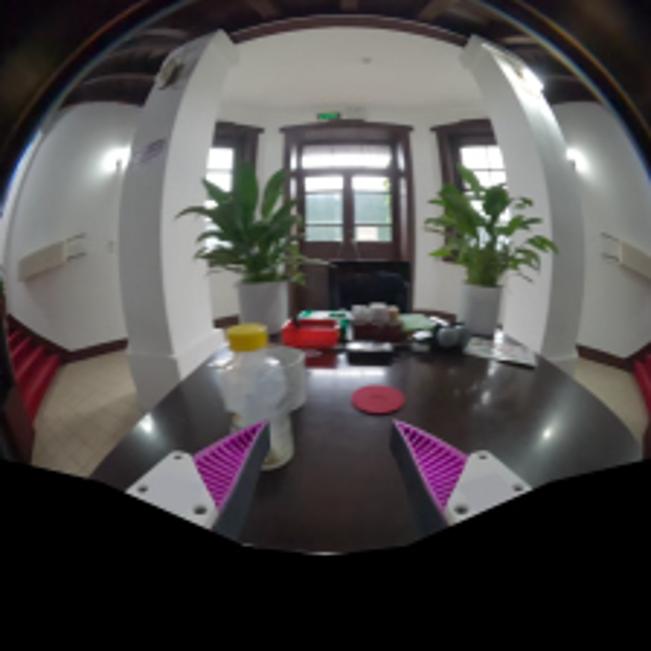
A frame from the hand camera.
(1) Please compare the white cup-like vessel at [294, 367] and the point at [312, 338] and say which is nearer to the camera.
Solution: It looks like the white cup-like vessel is nearer.
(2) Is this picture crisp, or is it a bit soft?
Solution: A bit soft and blurry
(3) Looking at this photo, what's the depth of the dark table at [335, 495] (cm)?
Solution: Estimated at 22.1 cm.
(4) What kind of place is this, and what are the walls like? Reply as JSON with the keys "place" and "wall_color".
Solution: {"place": "indoor room", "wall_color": "white"}
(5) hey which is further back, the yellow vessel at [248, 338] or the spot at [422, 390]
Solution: the spot at [422, 390]
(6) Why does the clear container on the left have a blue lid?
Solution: It doesn't; its lid is yellow.
